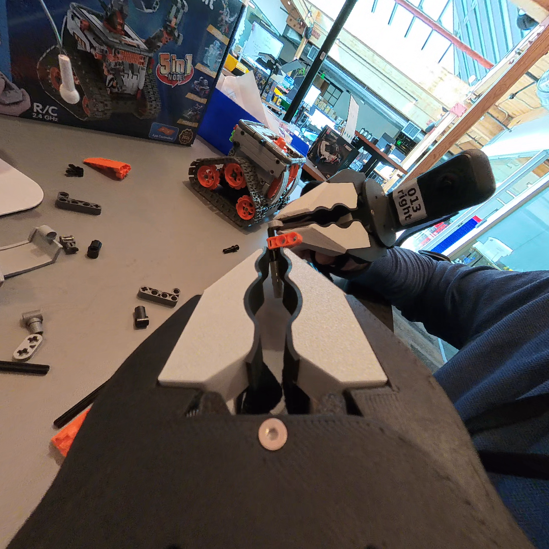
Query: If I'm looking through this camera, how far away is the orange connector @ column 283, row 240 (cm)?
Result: 14.6
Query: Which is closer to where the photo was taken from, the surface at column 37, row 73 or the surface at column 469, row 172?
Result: surface at column 469, row 172
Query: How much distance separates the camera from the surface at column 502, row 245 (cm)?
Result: 341.9
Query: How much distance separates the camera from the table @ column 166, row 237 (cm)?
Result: 25.6
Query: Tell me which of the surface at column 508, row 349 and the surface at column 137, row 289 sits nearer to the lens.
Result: surface at column 137, row 289
